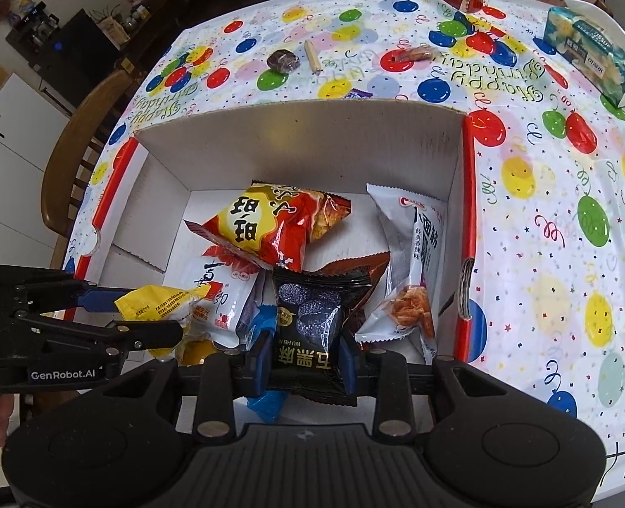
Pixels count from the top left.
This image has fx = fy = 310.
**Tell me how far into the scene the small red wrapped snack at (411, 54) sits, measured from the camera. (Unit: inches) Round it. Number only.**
13

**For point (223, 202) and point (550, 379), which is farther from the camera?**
point (223, 202)

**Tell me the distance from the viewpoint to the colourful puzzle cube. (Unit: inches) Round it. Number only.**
no colourful puzzle cube in this image

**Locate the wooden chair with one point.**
(72, 154)

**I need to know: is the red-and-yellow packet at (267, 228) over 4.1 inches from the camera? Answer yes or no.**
yes

